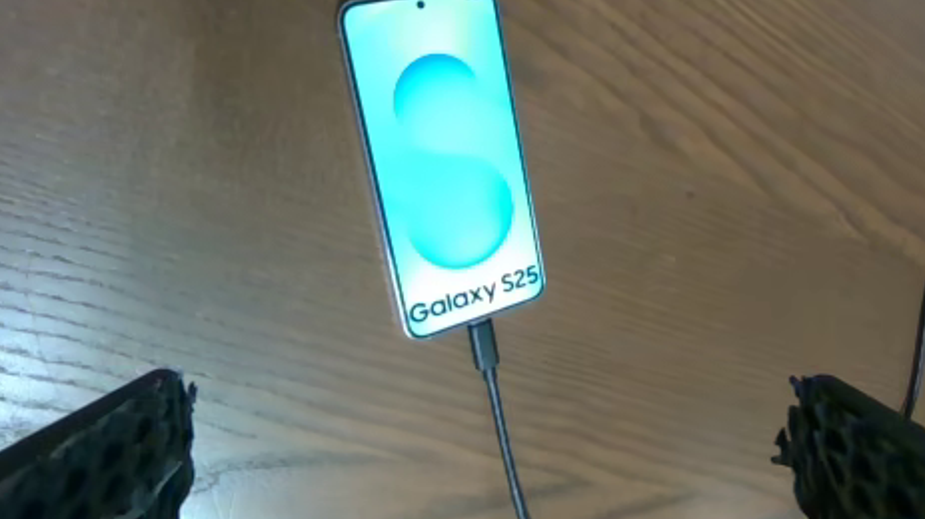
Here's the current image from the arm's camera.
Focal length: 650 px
> Quick one: lateral offset from the jaws to the phone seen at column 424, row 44? Tell me briefly.
2.6 cm left to line up with the phone.
> How far ahead of the fingertips is the phone, measured along the gripper's pointing direction? Tell me briefly.
Roughly 19.6 cm.
